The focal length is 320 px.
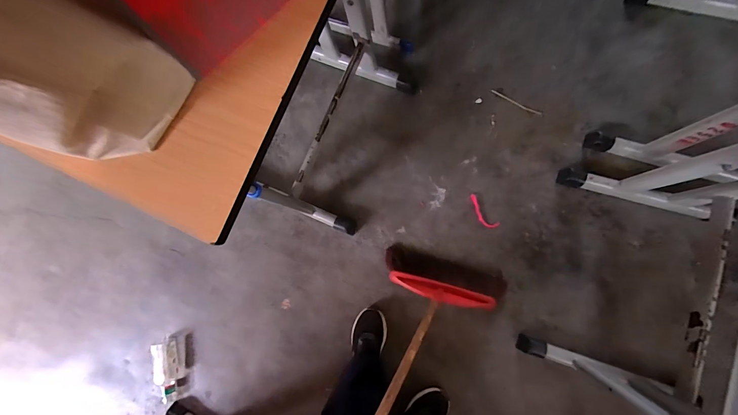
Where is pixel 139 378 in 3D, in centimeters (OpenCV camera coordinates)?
(-77.9, 58.1, 108.9)

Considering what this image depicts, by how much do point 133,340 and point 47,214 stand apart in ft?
1.862

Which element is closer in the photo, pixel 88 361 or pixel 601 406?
pixel 601 406

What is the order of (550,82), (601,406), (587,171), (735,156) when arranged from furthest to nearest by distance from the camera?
(550,82), (587,171), (601,406), (735,156)

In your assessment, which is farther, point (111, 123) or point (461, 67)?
point (461, 67)

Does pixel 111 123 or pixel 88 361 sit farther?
pixel 88 361

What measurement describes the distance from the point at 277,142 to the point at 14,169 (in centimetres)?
94.9

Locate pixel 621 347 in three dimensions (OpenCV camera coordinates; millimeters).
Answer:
(727, 403, 923)

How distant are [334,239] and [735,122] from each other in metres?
1.031

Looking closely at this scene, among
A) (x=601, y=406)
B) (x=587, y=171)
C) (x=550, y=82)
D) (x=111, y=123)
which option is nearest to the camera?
(x=111, y=123)

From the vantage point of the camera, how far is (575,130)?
104.2 centimetres

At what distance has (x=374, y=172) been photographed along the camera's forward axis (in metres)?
1.103

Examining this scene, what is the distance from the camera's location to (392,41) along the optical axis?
3.579 feet

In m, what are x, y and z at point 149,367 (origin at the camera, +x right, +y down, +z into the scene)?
(-0.760, 0.552, 1.107)

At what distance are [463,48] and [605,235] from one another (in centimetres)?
76.9

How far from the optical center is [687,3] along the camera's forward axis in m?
1.004

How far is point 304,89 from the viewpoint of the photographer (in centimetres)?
118.4

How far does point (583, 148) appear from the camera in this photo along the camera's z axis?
1032 millimetres

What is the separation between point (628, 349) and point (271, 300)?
1.110 meters

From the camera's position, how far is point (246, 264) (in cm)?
115.1

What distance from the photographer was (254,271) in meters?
1.149

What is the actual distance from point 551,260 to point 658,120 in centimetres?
58.2

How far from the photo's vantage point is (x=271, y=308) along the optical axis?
1.125 m
